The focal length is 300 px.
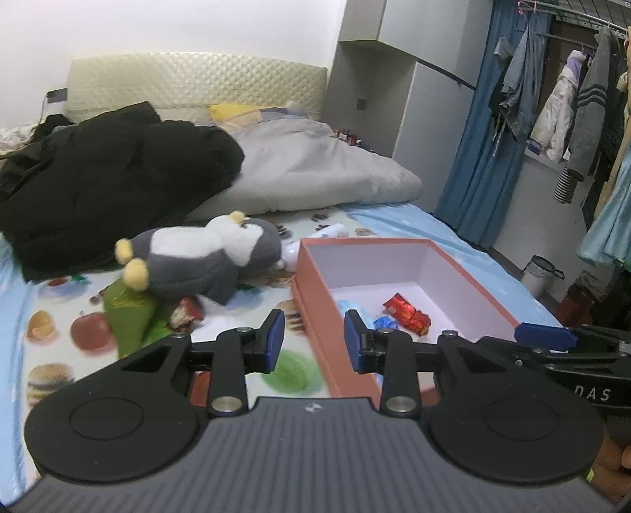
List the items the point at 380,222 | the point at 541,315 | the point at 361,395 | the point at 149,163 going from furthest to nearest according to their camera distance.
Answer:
the point at 380,222
the point at 541,315
the point at 149,163
the point at 361,395

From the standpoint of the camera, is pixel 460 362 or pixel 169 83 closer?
pixel 460 362

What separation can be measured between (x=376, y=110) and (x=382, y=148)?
1.076ft

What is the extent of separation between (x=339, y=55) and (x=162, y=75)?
126.3cm

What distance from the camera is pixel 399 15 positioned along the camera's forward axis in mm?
1382

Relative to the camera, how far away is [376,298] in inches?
24.00

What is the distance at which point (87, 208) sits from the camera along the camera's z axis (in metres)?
0.47

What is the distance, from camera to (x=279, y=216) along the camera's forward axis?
85.2 centimetres

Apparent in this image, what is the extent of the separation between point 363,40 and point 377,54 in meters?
0.37

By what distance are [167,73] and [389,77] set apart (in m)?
1.57

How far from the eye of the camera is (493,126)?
172.6cm

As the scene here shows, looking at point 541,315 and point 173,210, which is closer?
point 173,210

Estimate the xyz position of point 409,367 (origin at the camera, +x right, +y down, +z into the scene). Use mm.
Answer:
(28, 35, 78)

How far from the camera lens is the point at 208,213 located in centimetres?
66.5

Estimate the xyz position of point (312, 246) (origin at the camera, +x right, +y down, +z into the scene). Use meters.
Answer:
(-0.004, -0.003, 0.542)

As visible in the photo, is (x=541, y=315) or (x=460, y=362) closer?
(x=460, y=362)

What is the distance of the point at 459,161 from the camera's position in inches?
89.39

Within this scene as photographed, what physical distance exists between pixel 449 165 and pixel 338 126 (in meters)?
1.03

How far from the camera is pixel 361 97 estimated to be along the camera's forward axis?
2.12 metres

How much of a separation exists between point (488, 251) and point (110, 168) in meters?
2.62

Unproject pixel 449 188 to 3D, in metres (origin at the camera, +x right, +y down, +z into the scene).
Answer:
(1.206, -0.530, 2.412)

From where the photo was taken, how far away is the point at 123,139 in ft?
1.84

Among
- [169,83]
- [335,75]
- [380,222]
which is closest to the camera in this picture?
[380,222]
